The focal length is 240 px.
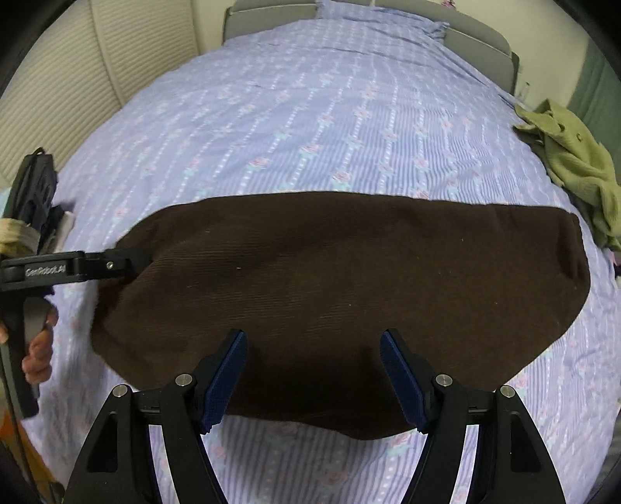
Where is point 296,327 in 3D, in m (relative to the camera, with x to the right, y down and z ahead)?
(-0.010, 0.039, 0.150)

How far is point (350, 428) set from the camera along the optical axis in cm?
13.8

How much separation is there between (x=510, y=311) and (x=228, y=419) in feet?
0.86

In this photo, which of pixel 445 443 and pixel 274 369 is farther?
pixel 274 369

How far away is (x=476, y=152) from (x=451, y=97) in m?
0.29

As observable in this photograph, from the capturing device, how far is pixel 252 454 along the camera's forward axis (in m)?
0.14

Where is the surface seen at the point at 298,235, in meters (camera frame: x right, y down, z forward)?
(-0.010, -0.022, 0.170)

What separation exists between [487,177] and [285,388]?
0.39 meters

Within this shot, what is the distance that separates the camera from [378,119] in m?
0.32

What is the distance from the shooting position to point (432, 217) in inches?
7.45

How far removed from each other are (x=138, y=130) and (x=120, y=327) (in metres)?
0.45

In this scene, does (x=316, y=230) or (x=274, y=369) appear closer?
(x=274, y=369)

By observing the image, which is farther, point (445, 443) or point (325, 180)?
point (325, 180)

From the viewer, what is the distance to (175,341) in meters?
0.15

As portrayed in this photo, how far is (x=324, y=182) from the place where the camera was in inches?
10.01

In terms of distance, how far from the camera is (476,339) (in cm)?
15.4

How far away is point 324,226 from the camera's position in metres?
0.17

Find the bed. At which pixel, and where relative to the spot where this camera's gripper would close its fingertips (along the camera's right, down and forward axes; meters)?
(311,116), offset (-0.004, -0.266, 0.188)
